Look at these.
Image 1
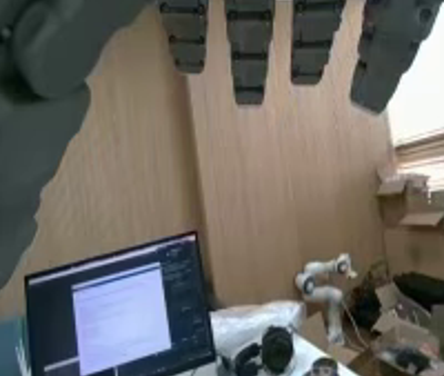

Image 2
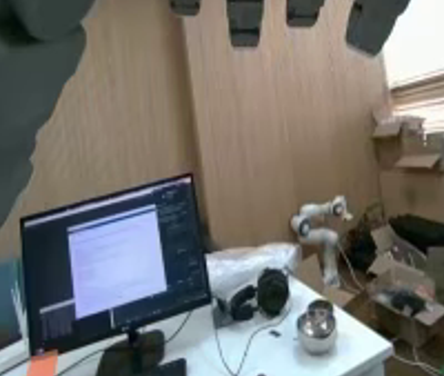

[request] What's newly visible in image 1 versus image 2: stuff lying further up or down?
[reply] up
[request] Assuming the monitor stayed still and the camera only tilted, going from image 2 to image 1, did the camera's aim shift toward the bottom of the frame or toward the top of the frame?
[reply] toward the top of the frame
